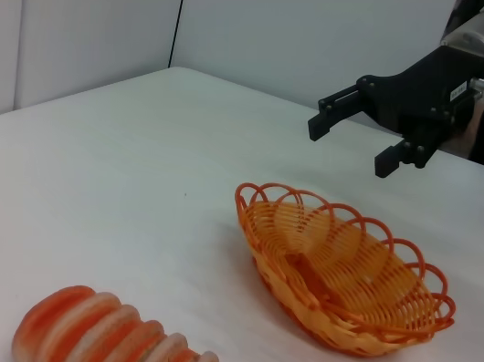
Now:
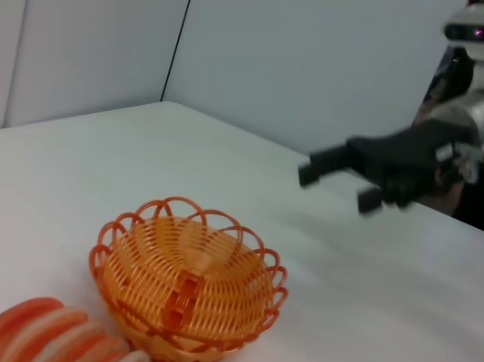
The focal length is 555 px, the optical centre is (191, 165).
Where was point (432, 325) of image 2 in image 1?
[463, 276]
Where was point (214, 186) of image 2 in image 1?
[231, 151]
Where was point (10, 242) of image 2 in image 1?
[34, 228]
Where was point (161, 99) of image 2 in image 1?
[169, 65]
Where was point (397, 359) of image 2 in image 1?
hidden
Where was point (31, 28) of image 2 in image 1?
[31, 4]
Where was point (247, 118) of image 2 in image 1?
[258, 76]
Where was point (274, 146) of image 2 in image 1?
[288, 103]
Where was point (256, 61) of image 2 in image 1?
[263, 17]
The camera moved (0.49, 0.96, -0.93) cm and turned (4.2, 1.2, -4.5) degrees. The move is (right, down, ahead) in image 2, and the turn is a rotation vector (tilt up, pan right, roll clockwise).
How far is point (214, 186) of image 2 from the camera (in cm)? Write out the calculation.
Same point in image 1: (231, 151)
Lens distortion: small
Corrected for the turn = (231, 151) rotated by (-4.2, -1.2, 4.5) degrees = (219, 194)
Parallax in y = 194 - 186 = 8 px, too small to triangulate
Depth ~ 62.5 cm
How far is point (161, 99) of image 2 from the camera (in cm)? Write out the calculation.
Same point in image 1: (169, 65)
Lens distortion: small
Corrected for the turn = (169, 65) rotated by (-4.2, -1.2, 4.5) degrees = (164, 105)
Parallax in y = 105 - 99 = 6 px, too small to triangulate
Depth ~ 94.5 cm
